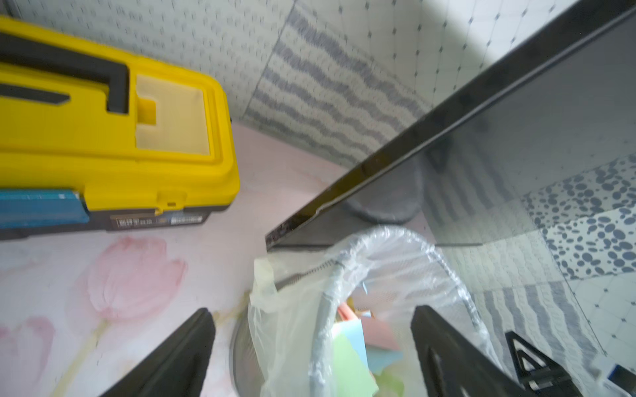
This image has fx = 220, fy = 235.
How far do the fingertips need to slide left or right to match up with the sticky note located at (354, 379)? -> right 4.0 cm
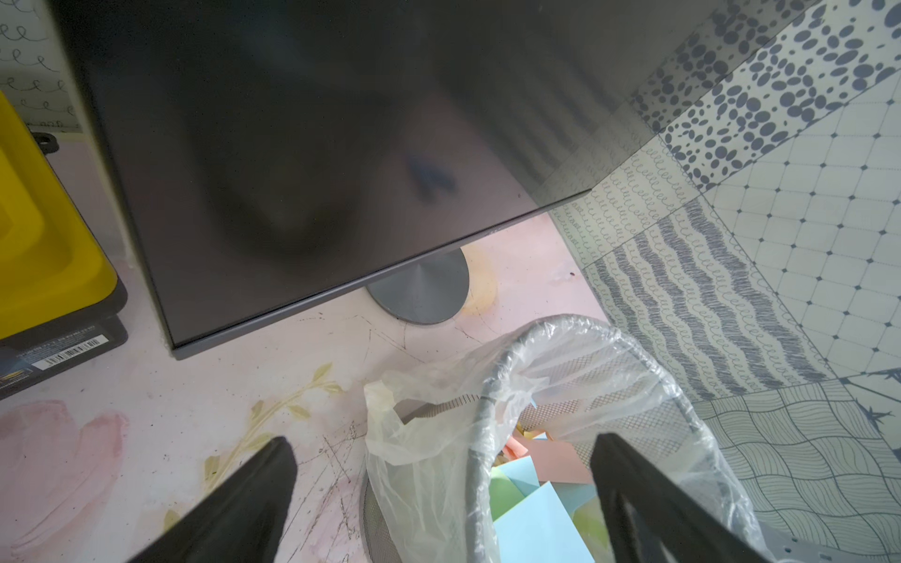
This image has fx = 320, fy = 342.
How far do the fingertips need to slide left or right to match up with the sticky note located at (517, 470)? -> right 5.8 cm
